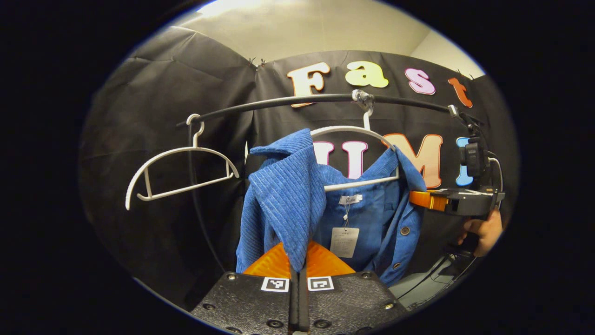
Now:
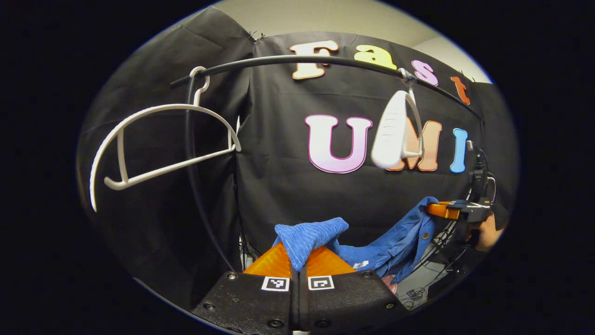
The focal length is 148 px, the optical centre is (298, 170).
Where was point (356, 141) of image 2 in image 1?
[352, 165]
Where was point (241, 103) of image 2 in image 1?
[247, 133]
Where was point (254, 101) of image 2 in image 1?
[258, 131]
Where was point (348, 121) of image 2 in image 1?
[344, 145]
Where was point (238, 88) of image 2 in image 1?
[244, 117]
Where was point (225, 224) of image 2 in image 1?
[232, 240]
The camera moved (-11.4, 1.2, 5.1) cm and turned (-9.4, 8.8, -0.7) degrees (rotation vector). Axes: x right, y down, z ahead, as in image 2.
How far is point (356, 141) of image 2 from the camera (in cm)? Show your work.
In image 1: (352, 165)
Lens distortion: too large to triangulate
Depth: about 63.7 cm
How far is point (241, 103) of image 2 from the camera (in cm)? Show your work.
In image 1: (247, 133)
Lens distortion: too large to triangulate
Depth: about 63.2 cm
